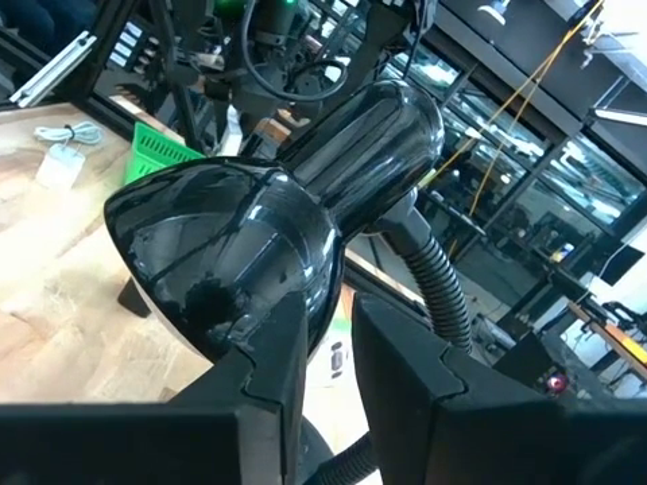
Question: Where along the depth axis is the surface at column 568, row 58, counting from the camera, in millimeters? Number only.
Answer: 4011

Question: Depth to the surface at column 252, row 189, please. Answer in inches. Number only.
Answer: 7.6

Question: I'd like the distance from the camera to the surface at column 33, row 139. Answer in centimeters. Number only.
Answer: 49.2

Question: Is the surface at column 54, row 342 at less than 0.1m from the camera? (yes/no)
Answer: no

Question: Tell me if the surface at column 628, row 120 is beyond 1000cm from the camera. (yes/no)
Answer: no

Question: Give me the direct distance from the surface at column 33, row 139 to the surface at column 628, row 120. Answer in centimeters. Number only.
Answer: 477.4

